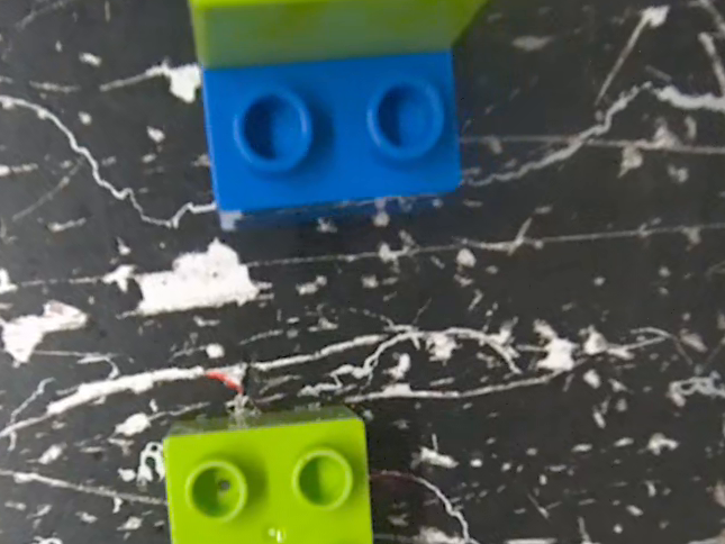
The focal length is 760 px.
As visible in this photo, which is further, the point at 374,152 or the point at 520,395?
the point at 520,395

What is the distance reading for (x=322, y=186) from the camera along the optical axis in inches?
3.87

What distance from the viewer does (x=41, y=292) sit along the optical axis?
0.129 meters

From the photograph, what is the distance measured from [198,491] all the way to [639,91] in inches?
4.06

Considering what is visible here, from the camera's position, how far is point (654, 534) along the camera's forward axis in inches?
5.69

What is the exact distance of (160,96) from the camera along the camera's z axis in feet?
0.441

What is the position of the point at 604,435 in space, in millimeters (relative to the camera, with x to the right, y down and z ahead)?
(46, 30, 144)

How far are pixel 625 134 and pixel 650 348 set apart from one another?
0.122 feet

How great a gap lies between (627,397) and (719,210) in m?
0.037

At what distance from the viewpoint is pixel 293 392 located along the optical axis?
5.32 inches

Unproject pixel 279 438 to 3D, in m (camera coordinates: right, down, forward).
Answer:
(-0.013, 0.024, 0.114)

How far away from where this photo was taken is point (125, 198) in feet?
0.435

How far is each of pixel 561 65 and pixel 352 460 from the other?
3.04 inches

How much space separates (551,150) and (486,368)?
3.8cm

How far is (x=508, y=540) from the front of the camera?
0.140 m

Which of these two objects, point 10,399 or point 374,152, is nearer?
point 374,152

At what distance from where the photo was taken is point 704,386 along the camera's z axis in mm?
147

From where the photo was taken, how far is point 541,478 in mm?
141

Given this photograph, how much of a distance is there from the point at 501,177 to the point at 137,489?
8.4cm

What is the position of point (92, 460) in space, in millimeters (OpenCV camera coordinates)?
(-48, 31, 129)
